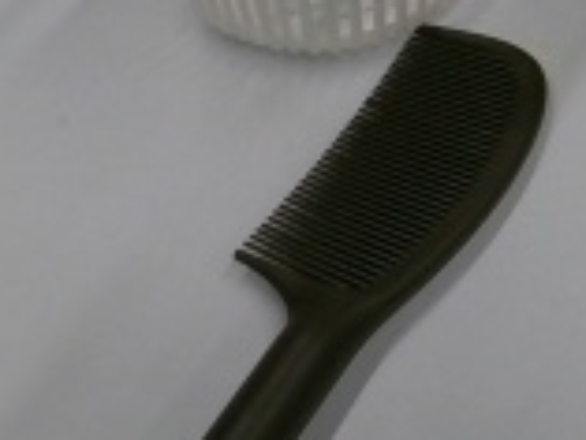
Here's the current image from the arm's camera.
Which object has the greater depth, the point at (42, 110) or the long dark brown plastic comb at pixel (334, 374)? It would be the point at (42, 110).
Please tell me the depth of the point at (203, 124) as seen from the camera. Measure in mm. Roughly 265 mm.
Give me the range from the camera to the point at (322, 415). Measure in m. Around 0.205 m.
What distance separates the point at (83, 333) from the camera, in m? Somewhere near 0.226 m.
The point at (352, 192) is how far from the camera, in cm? It's about 23.3 cm away.
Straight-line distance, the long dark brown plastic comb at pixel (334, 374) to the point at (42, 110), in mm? The distance is about 147 mm.
